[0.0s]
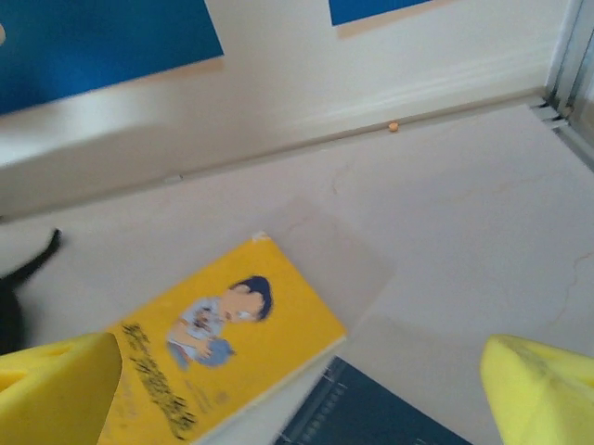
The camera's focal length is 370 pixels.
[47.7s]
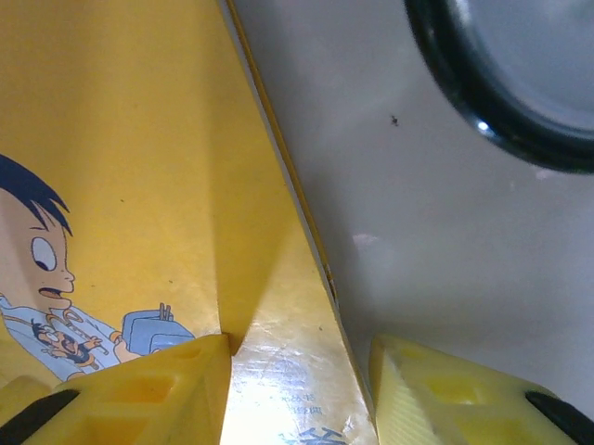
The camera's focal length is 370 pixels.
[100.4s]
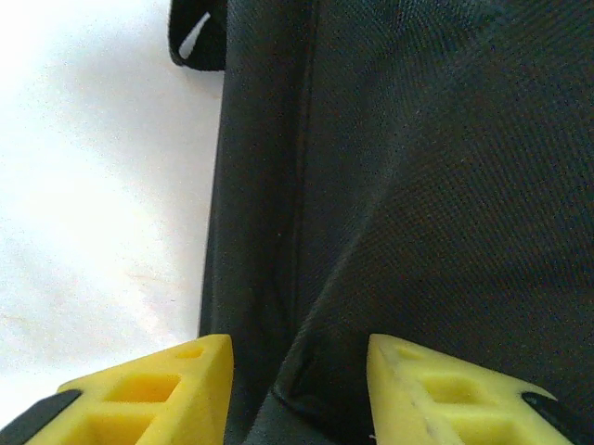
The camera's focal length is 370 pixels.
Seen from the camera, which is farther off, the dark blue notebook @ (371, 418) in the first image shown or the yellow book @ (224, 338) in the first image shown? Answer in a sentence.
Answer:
The yellow book sits farther back.
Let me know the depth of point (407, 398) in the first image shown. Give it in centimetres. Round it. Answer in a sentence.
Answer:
It's about 25 centimetres away.
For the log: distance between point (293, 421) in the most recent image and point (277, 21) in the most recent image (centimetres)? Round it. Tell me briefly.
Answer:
Roughly 11 centimetres in a straight line.
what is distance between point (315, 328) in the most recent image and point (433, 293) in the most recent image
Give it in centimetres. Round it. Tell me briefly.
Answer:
Around 3 centimetres.
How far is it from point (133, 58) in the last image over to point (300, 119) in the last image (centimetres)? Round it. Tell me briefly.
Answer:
Estimated: 9 centimetres.
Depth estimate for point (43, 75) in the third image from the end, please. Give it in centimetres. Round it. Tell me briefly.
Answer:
Around 41 centimetres.
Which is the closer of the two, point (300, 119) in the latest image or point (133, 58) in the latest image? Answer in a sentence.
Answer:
It's point (300, 119) in the latest image.
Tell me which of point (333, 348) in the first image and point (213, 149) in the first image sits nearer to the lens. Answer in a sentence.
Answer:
Point (333, 348) in the first image is nearer.
